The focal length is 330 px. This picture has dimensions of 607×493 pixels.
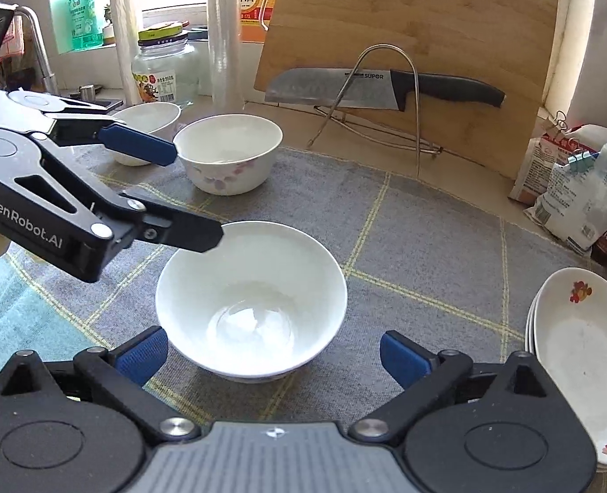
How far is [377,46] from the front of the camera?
298mm

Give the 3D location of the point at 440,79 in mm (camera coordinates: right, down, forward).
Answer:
(147, -175, 293)

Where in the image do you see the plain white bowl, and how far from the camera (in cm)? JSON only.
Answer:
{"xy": [251, 301], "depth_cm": 21.9}

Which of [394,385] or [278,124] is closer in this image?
[394,385]

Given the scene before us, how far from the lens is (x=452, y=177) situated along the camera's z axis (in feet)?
1.268

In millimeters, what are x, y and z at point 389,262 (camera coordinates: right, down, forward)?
(73, 13, 276)

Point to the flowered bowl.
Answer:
(229, 155)

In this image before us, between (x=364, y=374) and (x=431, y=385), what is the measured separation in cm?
14.1

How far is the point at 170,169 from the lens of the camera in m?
0.347

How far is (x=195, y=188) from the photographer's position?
1.091ft

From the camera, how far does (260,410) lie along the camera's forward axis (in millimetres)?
181

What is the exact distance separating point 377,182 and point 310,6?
243mm

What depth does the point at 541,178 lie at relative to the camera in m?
0.332

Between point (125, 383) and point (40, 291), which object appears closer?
point (125, 383)

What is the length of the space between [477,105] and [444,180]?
10.6cm

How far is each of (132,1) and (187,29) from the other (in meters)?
0.147

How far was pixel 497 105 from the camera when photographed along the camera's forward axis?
277 mm

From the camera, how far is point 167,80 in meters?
0.424

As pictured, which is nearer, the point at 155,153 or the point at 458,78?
the point at 155,153
